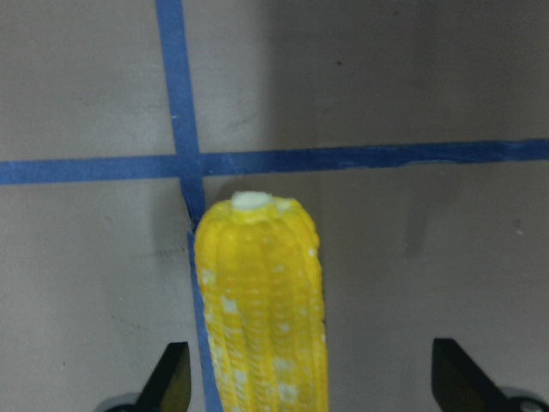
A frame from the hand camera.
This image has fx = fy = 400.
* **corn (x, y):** (262, 300)
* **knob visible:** No
